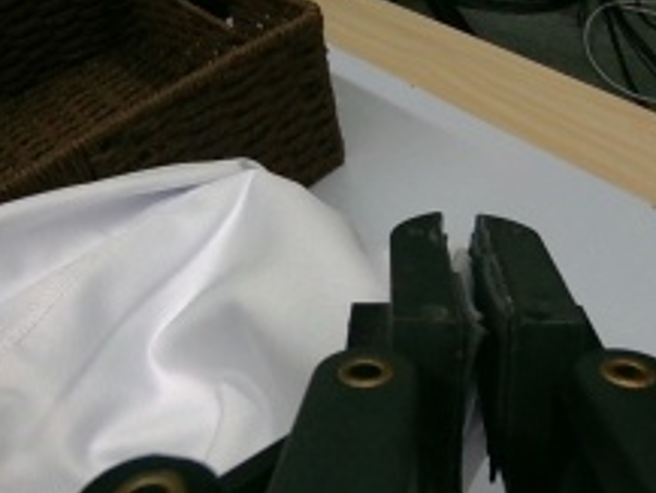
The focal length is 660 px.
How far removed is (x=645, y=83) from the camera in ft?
4.501

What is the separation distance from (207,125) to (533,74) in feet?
0.918

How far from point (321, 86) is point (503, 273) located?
0.326 meters

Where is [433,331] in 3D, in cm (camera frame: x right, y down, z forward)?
(1.3, 1.0, 7.7)

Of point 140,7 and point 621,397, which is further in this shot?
point 140,7

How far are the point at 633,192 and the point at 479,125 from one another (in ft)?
0.371

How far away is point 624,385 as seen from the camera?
0.067 metres

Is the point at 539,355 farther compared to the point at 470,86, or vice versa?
the point at 470,86

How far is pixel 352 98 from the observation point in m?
0.493

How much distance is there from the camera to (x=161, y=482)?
0.062 metres

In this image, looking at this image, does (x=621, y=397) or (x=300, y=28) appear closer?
(x=621, y=397)

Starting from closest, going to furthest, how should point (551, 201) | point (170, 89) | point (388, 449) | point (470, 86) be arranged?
1. point (388, 449)
2. point (170, 89)
3. point (551, 201)
4. point (470, 86)

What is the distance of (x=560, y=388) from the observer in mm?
73

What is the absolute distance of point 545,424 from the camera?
0.076 m

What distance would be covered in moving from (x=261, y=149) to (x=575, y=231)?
7.55 inches

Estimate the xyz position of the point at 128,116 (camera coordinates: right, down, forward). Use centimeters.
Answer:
(-9.4, -6.2, 32.4)

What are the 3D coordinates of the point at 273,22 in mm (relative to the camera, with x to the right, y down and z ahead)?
(-32, -136, 401)

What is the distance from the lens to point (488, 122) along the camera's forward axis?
47.9cm

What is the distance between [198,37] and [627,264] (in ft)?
1.125

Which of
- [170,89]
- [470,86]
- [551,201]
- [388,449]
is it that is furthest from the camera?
[470,86]

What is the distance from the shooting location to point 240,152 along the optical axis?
0.384 m

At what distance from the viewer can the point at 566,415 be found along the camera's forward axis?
7.1 cm

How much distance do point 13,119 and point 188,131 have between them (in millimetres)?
256
